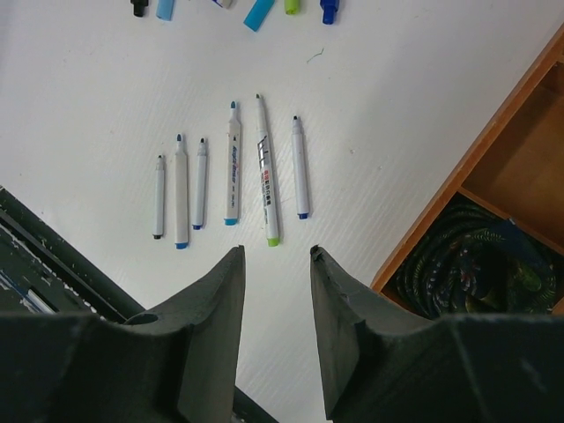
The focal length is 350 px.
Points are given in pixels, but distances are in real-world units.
Distance (point (389, 30), point (518, 15))	0.083 meters.
Distance (point (311, 383), point (460, 271))	0.184 meters.
Distance (point (39, 269), point (143, 325))	0.466 meters.
measured depth of point (143, 325)	0.068 meters.
point (39, 269) z-depth	0.436 meters.
point (107, 230) depth	0.385 meters.
